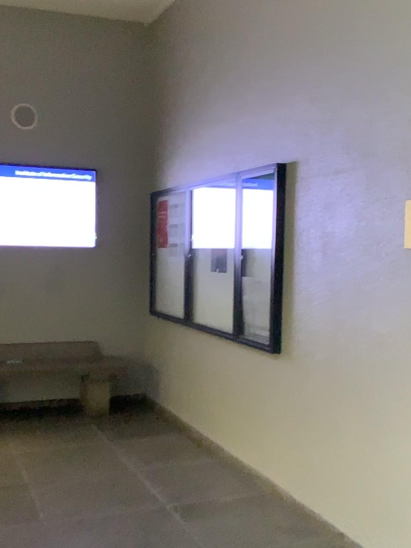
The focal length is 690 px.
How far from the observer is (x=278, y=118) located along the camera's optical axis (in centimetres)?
413

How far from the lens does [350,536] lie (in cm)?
339

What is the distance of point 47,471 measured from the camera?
175 inches

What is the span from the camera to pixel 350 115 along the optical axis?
3435 mm

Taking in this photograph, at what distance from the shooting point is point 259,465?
4.33 m

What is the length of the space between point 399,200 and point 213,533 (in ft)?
6.30

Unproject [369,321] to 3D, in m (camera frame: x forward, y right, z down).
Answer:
(3.27, 0.77, 0.22)

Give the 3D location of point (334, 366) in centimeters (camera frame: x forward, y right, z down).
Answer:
(355, 66, 48)

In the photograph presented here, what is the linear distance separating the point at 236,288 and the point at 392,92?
1.86 m

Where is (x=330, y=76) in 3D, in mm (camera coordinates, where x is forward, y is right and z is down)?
(3595, 640, -1007)

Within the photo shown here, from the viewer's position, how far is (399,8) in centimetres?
308

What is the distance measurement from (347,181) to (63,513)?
7.68 feet

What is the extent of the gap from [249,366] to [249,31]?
2.16 meters

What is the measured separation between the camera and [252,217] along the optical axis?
443 centimetres

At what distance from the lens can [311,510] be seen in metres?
3.74

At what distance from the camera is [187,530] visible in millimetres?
3604
